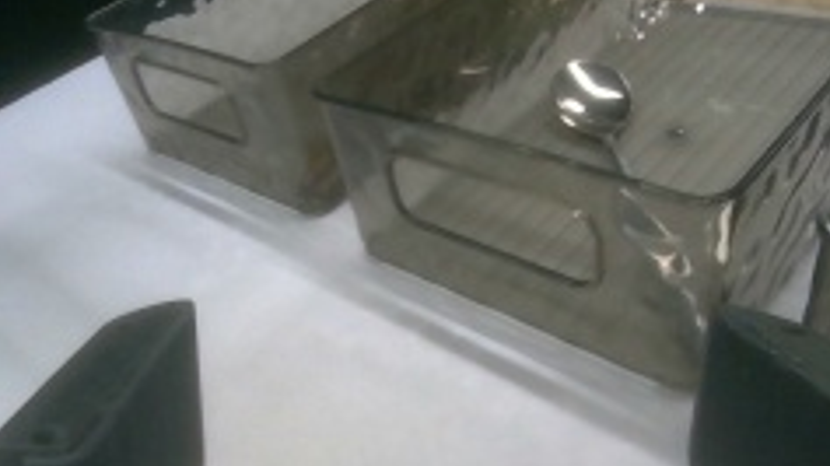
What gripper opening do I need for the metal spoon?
3.5cm

